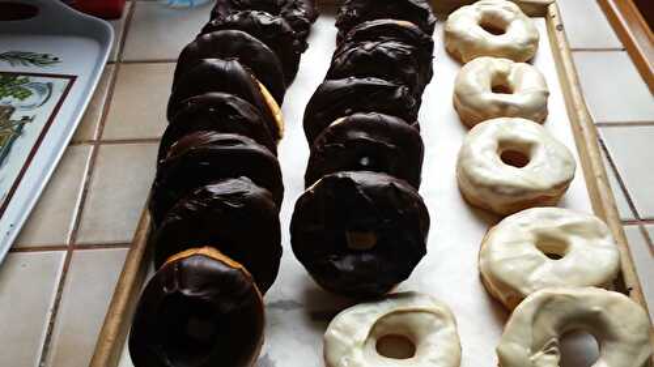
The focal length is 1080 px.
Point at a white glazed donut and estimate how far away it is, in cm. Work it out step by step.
Location: (534, 246)
Endpoints: (479, 263), (615, 243)
Apparent span = √((615 - 479)² + (263 - 243)²) = 137 px
Actual span ≈ 8.9 cm
Distance = focal length · actual span / apparent span = 1080 · 8.9 / 137 = 70.2 cm
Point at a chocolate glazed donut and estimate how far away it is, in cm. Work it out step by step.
Location: (360, 233)
Endpoints: (291, 235), (428, 229)
Apparent span = √((428 - 291)² + (235 - 229)²) = 137 px
Actual span ≈ 8.7 cm
Distance = focal length · actual span / apparent span = 1080 · 8.7 / 137 = 68.6 cm
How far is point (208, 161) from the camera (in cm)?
68.4
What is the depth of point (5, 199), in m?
0.799
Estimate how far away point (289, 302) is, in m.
0.708
